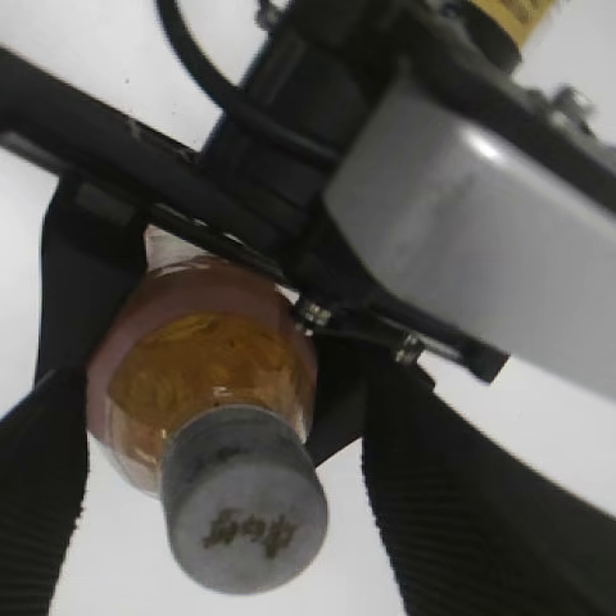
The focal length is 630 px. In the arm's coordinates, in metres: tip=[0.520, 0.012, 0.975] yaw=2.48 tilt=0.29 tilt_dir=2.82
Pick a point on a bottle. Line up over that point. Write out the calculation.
Bottle: pixel (203, 368)
Where the gripper would land: (230, 416)
Error right in the image ≈ -0.002 m
Error up in the image ≈ 0.002 m
Image right, in the arm's axes = (cos(yaw), sin(yaw)) = (cos(2.48), sin(2.48)) = (-0.789, 0.614)
Image up, in the arm's axes = (-sin(yaw), cos(yaw)) = (-0.614, -0.789)
Move = error right · image right + error up · image up = -0.002 · (-0.789, 0.614) + 0.002 · (-0.614, -0.789) = (0.000, -0.003) m
Target = tip + move = (0.520, 0.012) + (0.000, -0.003) = (0.520, 0.009) m
Distance to move = √(0.000² + (-0.003)²) = 0.003 m
Lined up before the move (within 0.02 m)? 0.003 < 0.02, so yes
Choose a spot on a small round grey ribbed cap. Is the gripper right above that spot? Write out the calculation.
Small round grey ribbed cap: pixel (243, 497)
Where the gripper would land: (230, 416)
Error right in the image ≈ -0.003 m
Error up in the image ≈ -0.004 m
Image right, in the arm's axes = (cos(yaw), sin(yaw)) = (cos(2.48), sin(2.48)) = (-0.789, 0.614)
Image up, in the arm's axes = (-sin(yaw), cos(yaw)) = (-0.614, -0.789)
Move = error right · image right + error up · image up = -0.003 · (-0.789, 0.614) + (-0.004) · (-0.614, -0.789) = (0.005, 0.001) m
Target = tip + move = (0.520, 0.012) + (0.005, 0.001) = (0.525, 0.013) m
Distance to move = √(0.005² + 0.001²) = 0.005 m
Lined up (within 0.02 m)? 0.005 < 0.02, so yes
